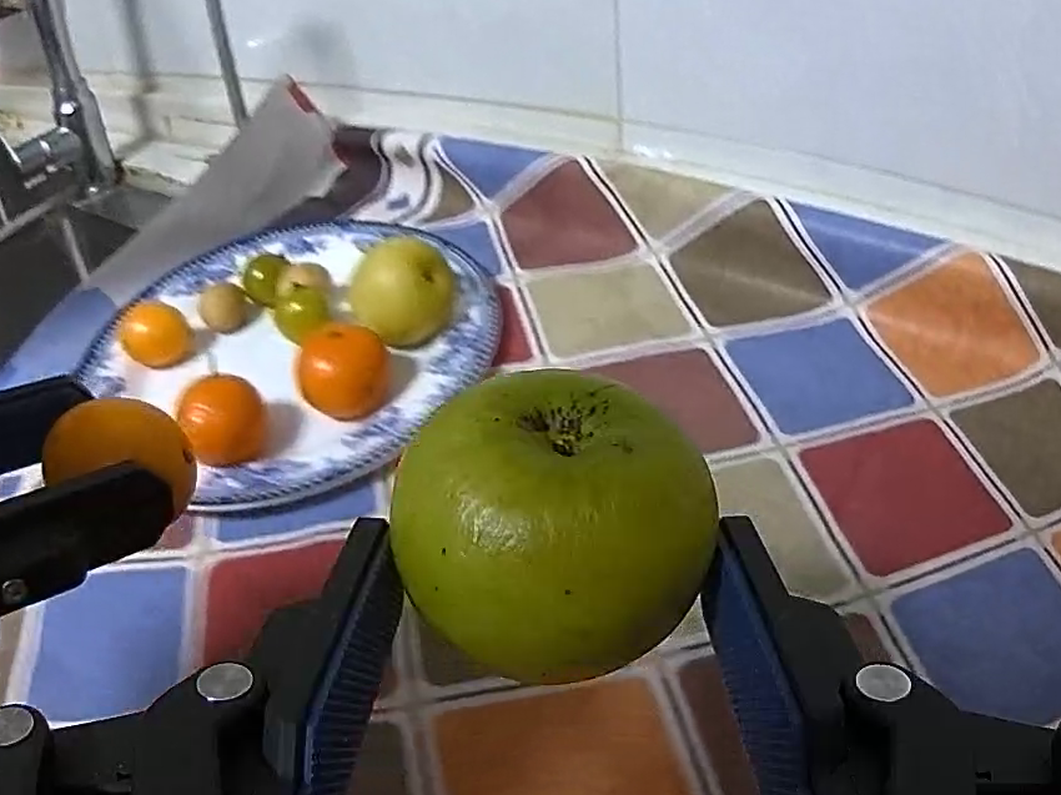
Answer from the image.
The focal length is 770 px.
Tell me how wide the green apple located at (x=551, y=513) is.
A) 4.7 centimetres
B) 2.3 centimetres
A
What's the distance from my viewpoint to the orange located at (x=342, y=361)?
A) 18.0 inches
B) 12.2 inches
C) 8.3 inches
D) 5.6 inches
B
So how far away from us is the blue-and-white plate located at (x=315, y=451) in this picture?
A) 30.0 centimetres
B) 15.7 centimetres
A
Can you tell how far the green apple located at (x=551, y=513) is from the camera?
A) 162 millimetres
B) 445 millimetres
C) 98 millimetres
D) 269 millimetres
C
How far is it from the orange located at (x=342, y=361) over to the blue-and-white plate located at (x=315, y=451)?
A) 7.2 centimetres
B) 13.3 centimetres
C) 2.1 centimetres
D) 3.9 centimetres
D
